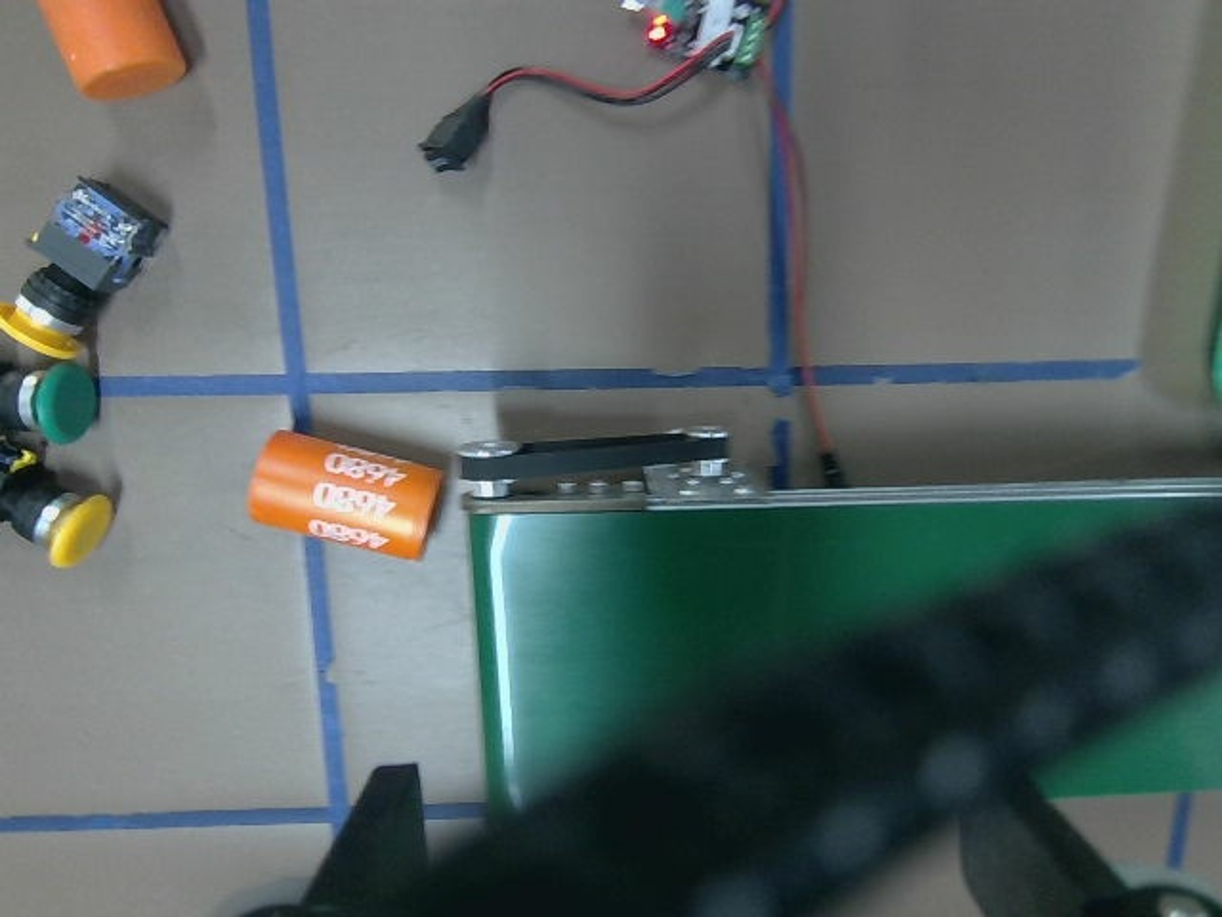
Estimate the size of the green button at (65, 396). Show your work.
Real size ≈ 3.7 cm
Endpoints: (65, 363), (65, 442)
Size in the image = 442 − 363 = 79 px
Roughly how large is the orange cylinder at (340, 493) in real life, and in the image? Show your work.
Real size ≈ 8.3 cm
Endpoints: (255, 472), (431, 516)
Size in the image = √((431 − 255)² + (516 − 472)²) = 181 px
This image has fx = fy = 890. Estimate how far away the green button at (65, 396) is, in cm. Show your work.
Depth = focal length × real size ÷ size in the image = 890 × 3.7 ÷ 79 = 41.7 cm
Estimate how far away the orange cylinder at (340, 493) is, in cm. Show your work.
Depth = focal length × real size ÷ size in the image = 890 × 8.3 ÷ 181 = 40.8 cm
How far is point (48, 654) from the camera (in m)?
0.462
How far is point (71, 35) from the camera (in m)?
0.374
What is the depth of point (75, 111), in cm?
41.1
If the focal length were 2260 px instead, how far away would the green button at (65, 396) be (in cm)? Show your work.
Depth = focal length × real size ÷ size in the image = 2260 × 3.7 ÷ 79 = 105.8 cm
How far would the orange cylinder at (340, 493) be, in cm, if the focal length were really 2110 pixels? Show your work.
Depth = focal length × real size ÷ size in the image = 2110 × 8.3 ÷ 181 = 96.8 cm
